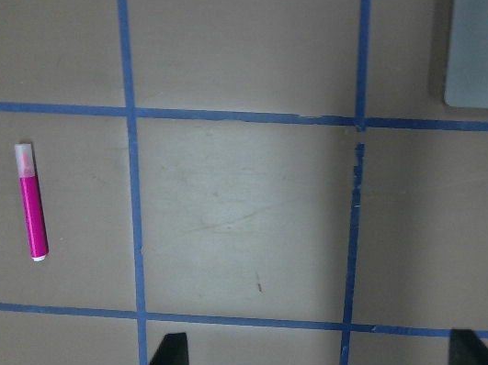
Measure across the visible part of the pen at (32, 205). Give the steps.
True size ≈ 13.1 cm
Edges: (22, 142), (41, 261)
Size in pixels = √((41 − 22)² + (261 − 142)²) = 121 px
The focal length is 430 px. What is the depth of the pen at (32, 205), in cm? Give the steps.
Depth = focal length × true size ÷ size in pixels = 430 × 13.1 ÷ 121 = 46.6 cm
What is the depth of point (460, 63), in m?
0.407
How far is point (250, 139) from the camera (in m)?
0.433
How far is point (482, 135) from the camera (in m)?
0.428
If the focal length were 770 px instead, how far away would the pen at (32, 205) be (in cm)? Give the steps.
Depth = focal length × true size ÷ size in pixels = 770 × 13.1 ÷ 121 = 83.4 cm
